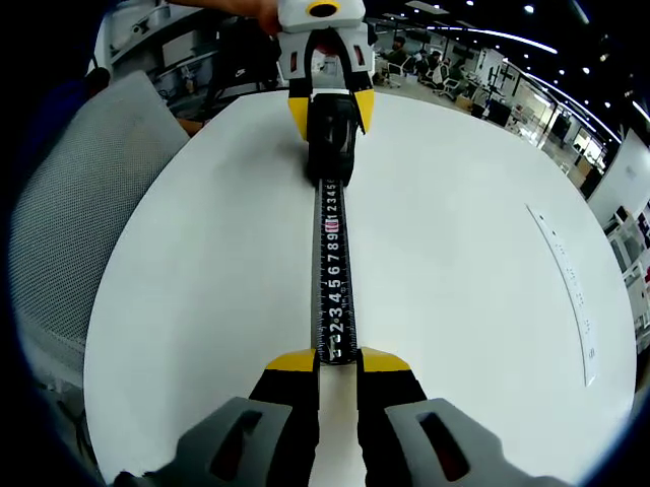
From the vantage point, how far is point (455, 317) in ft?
0.46

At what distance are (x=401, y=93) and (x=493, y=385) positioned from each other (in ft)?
14.37

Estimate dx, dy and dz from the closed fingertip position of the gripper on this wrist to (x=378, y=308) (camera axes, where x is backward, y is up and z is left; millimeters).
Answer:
(-19, 20, -27)

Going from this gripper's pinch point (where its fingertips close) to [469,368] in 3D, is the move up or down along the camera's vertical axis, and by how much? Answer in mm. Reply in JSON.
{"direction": "down", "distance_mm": 27}

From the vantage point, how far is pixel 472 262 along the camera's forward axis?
0.17 m

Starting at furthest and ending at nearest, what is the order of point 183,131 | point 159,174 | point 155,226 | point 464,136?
point 464,136 > point 183,131 > point 159,174 > point 155,226

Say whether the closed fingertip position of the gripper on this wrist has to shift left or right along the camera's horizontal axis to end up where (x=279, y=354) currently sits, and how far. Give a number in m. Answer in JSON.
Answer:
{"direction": "left", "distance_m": 0.039}

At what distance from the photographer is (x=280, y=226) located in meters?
0.18

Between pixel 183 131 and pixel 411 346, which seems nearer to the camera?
pixel 411 346

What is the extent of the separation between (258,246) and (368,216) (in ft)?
0.33

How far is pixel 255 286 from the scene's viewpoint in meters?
0.15

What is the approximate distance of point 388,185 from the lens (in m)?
0.22

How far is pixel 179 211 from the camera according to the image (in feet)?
0.62

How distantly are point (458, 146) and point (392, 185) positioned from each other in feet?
0.72

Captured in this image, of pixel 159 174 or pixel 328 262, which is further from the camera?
pixel 159 174

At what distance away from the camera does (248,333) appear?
0.424 ft

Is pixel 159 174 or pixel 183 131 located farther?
pixel 183 131

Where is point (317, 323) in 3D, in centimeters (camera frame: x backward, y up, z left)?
(-12.4, -4.5, 1.0)

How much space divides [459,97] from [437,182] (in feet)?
16.07

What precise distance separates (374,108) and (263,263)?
1.335 feet

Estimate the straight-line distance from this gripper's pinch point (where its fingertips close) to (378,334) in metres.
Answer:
0.03

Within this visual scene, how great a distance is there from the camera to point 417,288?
0.15m

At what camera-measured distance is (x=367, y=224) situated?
0.19m

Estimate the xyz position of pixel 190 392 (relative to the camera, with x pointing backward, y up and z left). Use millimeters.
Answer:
(-98, -98, 98)

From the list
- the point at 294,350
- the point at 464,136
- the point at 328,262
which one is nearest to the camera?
the point at 294,350

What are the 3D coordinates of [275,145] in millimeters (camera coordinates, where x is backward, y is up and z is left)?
(-265, 142, 80)

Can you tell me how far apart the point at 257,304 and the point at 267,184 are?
0.434ft
